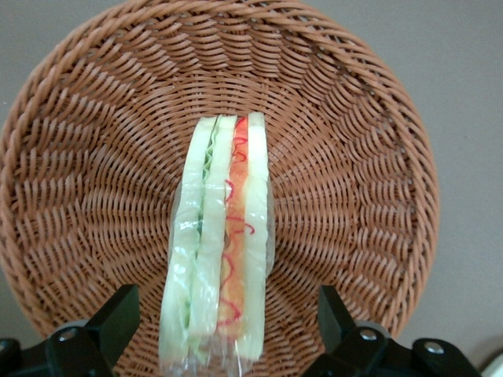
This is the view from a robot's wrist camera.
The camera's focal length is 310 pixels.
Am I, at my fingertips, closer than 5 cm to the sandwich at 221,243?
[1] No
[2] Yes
2
